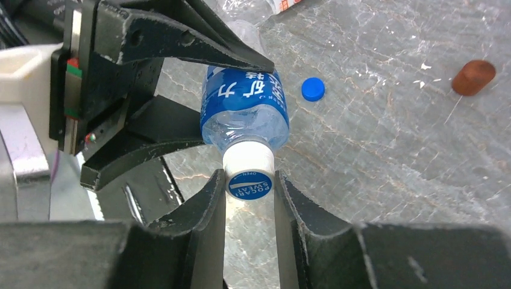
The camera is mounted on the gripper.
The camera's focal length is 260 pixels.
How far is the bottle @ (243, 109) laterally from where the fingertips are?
0.5 cm to the left
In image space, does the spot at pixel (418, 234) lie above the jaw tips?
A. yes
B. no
B. no
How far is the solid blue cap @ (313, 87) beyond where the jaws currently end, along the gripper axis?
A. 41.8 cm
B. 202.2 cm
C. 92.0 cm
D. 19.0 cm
D. 19.0 cm
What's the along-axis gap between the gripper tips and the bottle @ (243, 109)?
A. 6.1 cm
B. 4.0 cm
B. 4.0 cm
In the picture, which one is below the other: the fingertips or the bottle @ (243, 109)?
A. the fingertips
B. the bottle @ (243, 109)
A. the fingertips
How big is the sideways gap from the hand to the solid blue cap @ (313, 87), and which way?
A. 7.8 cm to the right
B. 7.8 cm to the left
A. 7.8 cm to the right
